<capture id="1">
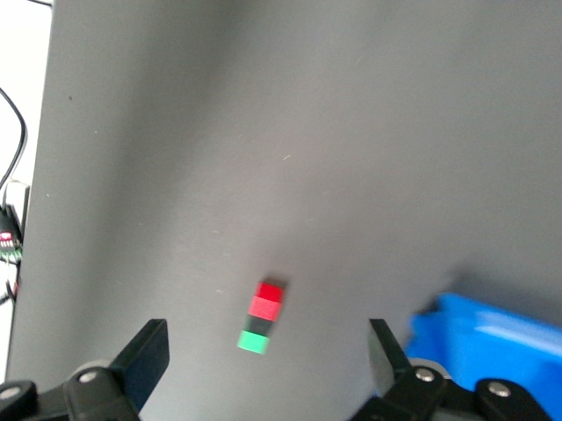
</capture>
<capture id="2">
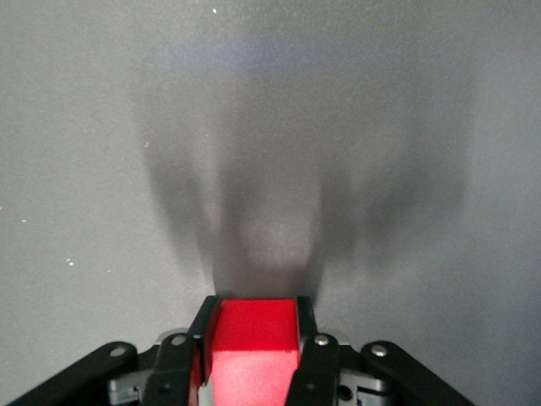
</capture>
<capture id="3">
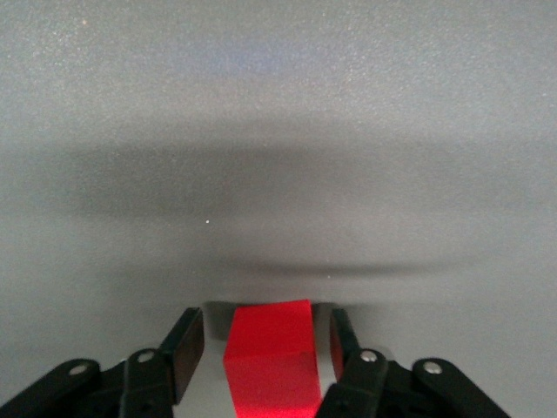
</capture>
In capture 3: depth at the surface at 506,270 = 15.0 centimetres
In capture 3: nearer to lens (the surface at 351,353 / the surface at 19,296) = The surface at 351,353
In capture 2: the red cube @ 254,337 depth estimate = 13.2 centimetres
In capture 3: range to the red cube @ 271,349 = 12.7 centimetres
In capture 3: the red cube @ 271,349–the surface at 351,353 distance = 3.0 centimetres
